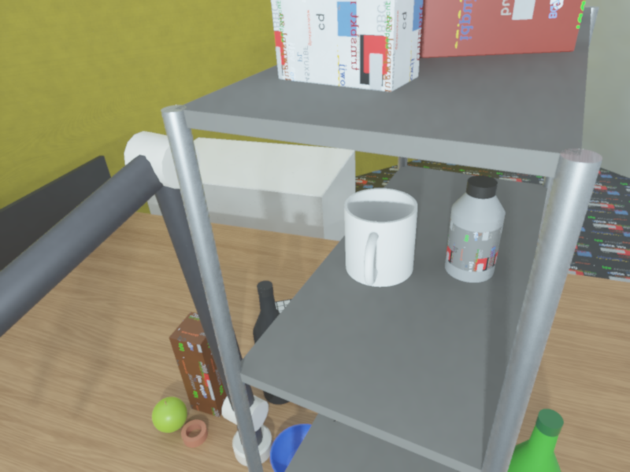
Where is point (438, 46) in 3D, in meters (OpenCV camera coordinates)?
(0.100, -0.154, 0.367)

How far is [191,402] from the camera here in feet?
3.18

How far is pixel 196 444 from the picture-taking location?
35.60 inches

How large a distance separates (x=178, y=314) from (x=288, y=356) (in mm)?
895

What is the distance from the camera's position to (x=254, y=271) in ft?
4.58

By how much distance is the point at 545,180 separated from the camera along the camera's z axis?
0.69m

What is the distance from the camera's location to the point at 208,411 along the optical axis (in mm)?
967

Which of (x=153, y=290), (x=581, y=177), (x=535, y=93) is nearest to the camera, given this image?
(x=581, y=177)

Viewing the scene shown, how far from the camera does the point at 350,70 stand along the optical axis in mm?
302

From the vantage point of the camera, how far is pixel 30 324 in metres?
1.25

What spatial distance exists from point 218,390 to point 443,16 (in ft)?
2.70

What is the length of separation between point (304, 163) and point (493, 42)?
5.444 feet

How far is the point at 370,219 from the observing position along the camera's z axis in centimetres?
55.3

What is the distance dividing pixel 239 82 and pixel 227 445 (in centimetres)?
79.1

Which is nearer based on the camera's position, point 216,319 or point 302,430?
point 216,319

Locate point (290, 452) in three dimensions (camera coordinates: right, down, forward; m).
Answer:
(-0.048, 0.423, 0.881)

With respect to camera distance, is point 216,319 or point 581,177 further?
point 216,319
